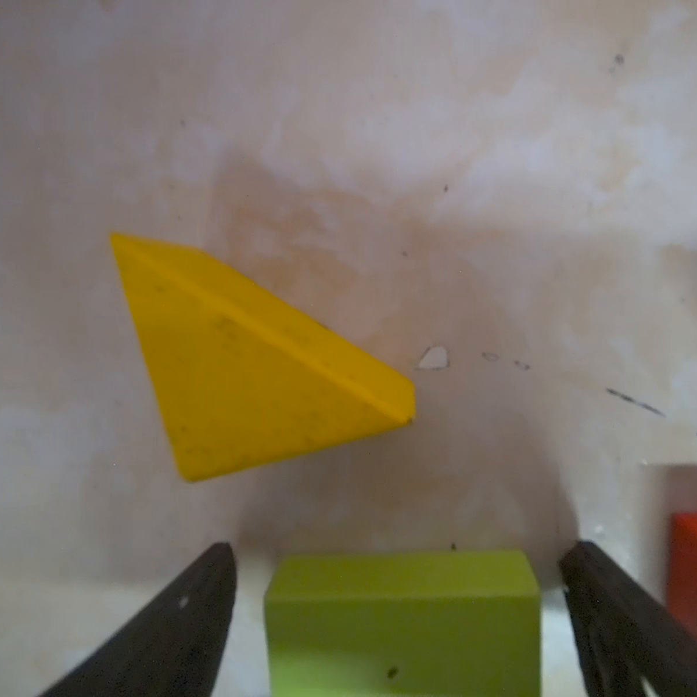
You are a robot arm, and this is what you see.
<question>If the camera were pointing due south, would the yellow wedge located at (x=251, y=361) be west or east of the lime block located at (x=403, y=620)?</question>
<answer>East.</answer>
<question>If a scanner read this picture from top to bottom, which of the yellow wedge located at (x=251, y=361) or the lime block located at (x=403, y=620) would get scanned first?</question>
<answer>The yellow wedge.</answer>
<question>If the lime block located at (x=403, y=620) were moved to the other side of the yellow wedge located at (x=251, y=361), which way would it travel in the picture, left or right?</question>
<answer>Left.</answer>
